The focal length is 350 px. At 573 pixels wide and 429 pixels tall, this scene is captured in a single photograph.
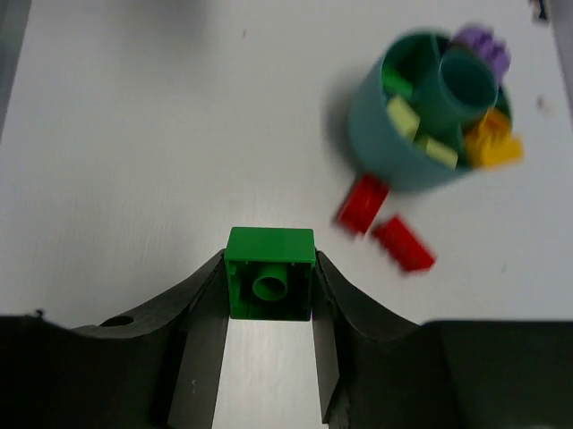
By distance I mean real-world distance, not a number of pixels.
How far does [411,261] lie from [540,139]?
0.305m

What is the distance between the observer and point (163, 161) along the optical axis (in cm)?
33.4

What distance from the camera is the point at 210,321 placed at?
102mm

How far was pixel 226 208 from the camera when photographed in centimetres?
34.0

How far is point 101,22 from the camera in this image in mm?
350

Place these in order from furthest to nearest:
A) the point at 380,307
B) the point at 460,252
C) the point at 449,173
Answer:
the point at 460,252 > the point at 449,173 > the point at 380,307

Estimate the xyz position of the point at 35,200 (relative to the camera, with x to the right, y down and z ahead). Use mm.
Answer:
(-214, -16, 296)

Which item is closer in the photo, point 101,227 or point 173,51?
point 101,227

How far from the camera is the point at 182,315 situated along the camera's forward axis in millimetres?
81

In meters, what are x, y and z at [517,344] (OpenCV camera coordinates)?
(0.022, 0.012, 0.033)

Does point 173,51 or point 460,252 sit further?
point 460,252

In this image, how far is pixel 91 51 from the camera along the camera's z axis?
340 mm

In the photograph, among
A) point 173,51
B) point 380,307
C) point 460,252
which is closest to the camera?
point 380,307

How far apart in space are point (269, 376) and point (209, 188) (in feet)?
0.604

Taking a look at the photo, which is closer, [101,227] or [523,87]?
[101,227]

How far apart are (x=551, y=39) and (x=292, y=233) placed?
65.3 centimetres

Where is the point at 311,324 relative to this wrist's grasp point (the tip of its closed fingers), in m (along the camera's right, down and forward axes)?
(0.030, 0.084, 0.186)

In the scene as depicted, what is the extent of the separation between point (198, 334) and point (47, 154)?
303mm

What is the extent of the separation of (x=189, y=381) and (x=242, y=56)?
0.375 m

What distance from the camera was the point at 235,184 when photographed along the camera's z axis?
13.70 inches

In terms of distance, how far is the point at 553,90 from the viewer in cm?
51.9

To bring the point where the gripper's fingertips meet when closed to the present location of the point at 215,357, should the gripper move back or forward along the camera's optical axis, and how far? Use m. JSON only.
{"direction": "back", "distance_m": 0.040}

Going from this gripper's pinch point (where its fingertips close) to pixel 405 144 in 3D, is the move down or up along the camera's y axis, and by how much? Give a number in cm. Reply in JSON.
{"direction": "up", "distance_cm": 8.2}

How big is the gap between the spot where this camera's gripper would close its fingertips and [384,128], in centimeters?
21.4

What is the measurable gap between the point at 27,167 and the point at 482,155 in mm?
385

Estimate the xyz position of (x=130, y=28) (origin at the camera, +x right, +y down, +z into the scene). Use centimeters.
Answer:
(-16.1, -19.8, 35.7)

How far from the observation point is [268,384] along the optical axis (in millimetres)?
312
